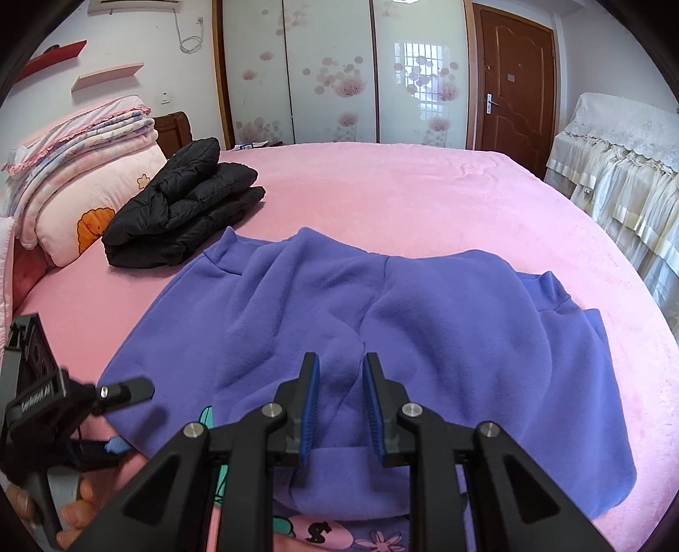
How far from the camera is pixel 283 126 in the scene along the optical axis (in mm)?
1702

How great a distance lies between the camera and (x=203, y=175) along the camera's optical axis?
0.377 m

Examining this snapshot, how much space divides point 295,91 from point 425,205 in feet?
5.814

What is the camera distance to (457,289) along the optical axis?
19.8 cm

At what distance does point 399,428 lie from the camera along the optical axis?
0.073 meters

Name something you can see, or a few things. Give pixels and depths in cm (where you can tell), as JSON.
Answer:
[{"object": "purple sweatshirt", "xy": [445, 340]}, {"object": "folded black puffer jacket", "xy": [178, 212], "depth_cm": 31.2}, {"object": "pink bed", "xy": [424, 191], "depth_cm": 52.2}]

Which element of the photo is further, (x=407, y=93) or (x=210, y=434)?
(x=407, y=93)

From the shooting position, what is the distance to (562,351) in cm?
15.5

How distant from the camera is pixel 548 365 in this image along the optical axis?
0.138 metres

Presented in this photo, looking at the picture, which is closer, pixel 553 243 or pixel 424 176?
pixel 553 243

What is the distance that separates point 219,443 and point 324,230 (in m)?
0.362

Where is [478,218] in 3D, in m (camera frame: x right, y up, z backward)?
(0.248, 0.137, -0.410)

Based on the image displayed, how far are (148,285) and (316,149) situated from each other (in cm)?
102.1

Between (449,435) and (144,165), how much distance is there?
3.436 feet

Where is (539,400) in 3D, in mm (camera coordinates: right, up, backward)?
(129, -70, -123)

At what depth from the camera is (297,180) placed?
63.5 centimetres

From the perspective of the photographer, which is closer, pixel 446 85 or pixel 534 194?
pixel 534 194

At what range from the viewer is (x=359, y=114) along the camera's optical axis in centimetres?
153.7
